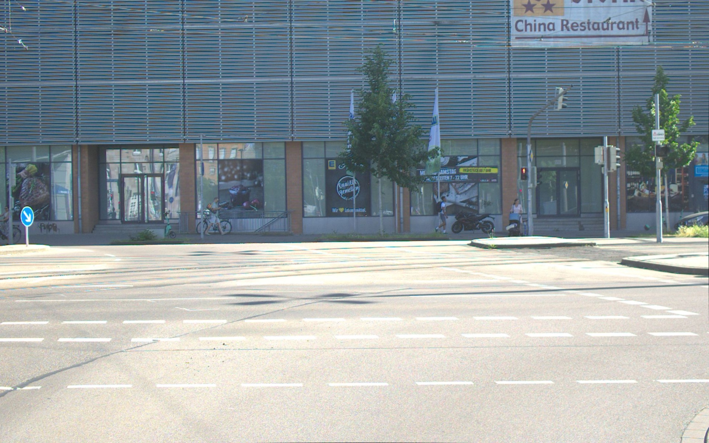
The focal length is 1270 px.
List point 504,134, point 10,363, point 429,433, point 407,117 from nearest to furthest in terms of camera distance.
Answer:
point 429,433 → point 10,363 → point 407,117 → point 504,134

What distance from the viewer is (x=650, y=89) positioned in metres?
61.9

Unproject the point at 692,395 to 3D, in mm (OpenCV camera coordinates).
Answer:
(2702, 1410, 10058)

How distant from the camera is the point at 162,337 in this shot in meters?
13.5

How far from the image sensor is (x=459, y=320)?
15085 mm

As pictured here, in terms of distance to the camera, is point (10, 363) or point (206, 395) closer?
point (206, 395)

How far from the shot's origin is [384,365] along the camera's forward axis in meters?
11.5

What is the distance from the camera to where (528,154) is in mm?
62795

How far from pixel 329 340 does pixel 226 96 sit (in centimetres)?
5046

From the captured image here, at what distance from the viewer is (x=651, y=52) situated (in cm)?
6191

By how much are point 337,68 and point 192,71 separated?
23.5ft

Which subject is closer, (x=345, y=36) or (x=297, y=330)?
(x=297, y=330)

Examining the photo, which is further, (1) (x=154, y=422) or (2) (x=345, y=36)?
(2) (x=345, y=36)

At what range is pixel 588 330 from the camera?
14.2 meters

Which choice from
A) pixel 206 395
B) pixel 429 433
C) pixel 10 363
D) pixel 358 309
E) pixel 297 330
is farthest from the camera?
pixel 358 309

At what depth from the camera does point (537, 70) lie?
62290 mm

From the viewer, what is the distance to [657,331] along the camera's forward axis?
555 inches

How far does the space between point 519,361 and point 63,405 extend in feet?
14.5

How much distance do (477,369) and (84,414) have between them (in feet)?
12.6

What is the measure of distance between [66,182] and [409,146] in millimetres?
19718

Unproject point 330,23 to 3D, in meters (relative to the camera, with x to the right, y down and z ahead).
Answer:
(-1.05, -9.51, 62.54)

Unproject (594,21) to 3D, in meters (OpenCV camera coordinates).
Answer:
(11.85, -9.48, 61.90)

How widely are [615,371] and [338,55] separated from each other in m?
52.1
